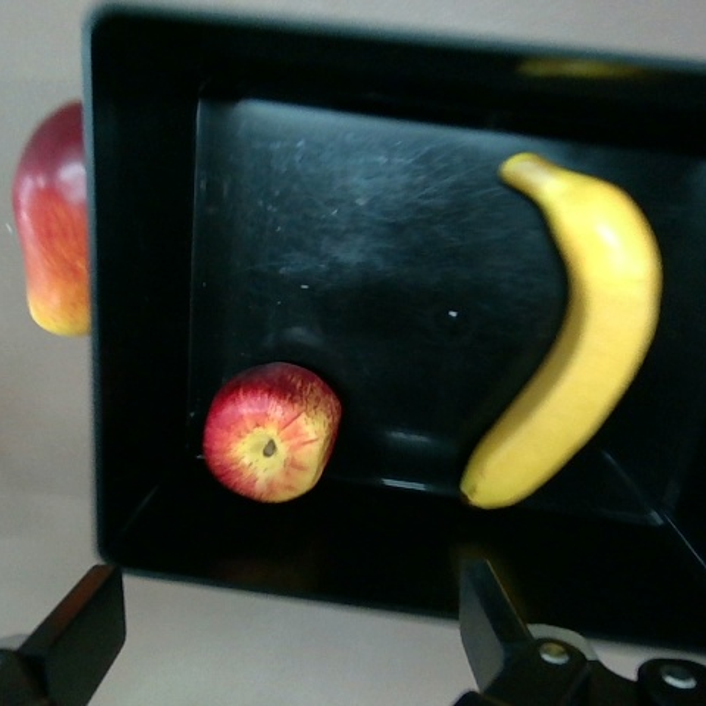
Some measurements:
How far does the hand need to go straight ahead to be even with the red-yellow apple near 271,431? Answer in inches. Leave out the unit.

4.6

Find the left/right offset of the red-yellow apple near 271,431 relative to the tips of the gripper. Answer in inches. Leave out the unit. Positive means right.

-0.7

